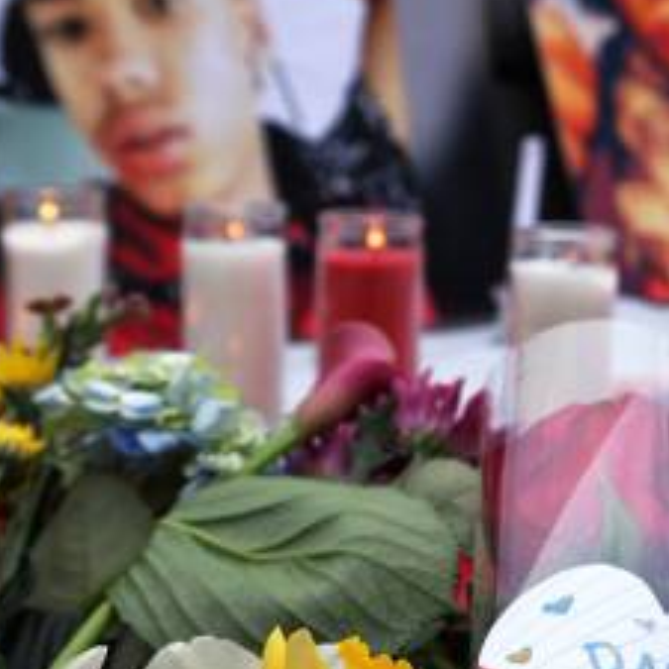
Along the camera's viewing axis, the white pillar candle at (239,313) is 2.14 meters out.
